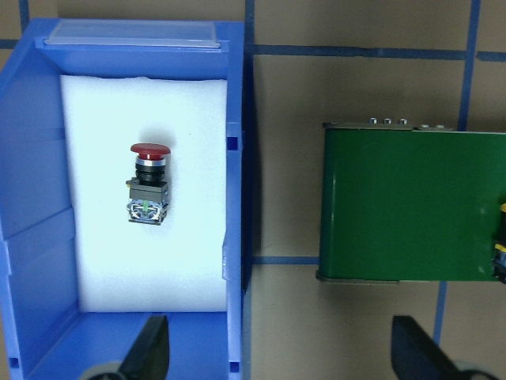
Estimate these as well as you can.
Left or right: which way must the jaws travel to line up with the blue bin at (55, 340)?
A: left B: right
A

Move the jaws to point at the glossy red mushroom-capped button: how far each way?
A: right: 11.1 cm, then up: 7.3 cm B: left: 11.1 cm, then up: 7.3 cm C: left: 11.1 cm, then down: 7.3 cm D: right: 11.1 cm, then down: 7.3 cm
B

How far does the arm still need to advance before the fingertips are even with the glossy red mushroom-capped button?
A: 54.0 cm B: 12.2 cm C: 32.9 cm D: 20.1 cm
D

Based on the wrist camera, what up or down move of the end effector aligns it with the blue bin?
A: down: 11.3 cm B: up: 11.3 cm
A

Along the approach vector, what's the offset from the TCP to the blue bin?
A: 36.4 cm B: 19.0 cm
B

